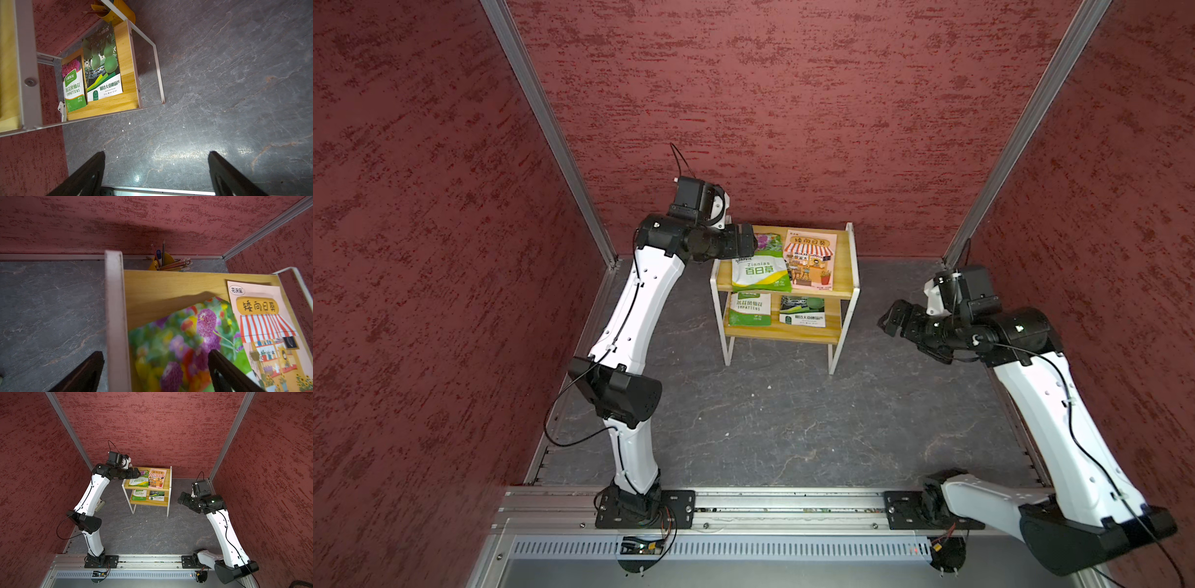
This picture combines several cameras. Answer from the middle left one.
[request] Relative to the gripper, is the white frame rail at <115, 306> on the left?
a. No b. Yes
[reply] b. Yes
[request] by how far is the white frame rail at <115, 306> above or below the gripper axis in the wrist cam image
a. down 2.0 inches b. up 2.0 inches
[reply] b. up 2.0 inches
